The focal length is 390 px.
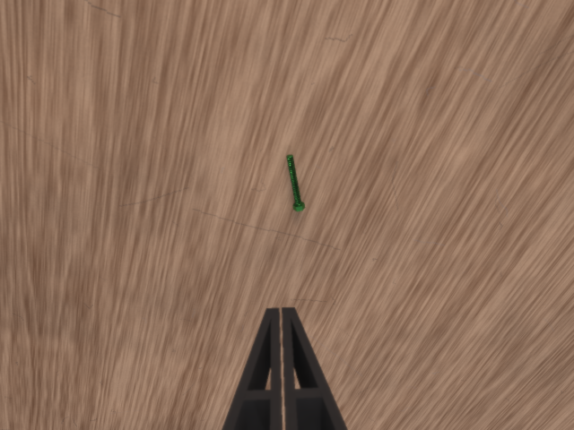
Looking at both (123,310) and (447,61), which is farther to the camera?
(123,310)

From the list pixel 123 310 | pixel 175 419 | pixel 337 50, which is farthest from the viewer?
pixel 175 419

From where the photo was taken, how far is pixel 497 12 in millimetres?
143

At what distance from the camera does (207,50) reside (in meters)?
0.14

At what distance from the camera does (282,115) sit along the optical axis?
0.16m

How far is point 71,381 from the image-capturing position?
0.738ft

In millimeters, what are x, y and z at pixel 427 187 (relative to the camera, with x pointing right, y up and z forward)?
(63, 12, 177)

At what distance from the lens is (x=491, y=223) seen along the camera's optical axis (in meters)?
0.19

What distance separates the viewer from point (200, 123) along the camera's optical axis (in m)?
0.16

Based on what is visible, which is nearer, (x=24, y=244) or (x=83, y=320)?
(x=24, y=244)

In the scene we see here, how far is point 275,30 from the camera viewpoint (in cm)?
14.1

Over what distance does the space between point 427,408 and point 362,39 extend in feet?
0.76

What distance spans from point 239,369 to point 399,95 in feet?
0.56

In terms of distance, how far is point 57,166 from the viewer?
161 mm

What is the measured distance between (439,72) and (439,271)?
0.10 m

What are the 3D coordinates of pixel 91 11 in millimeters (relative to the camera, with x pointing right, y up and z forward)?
(-67, 70, 135)

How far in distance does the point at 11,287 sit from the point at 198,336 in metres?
0.09
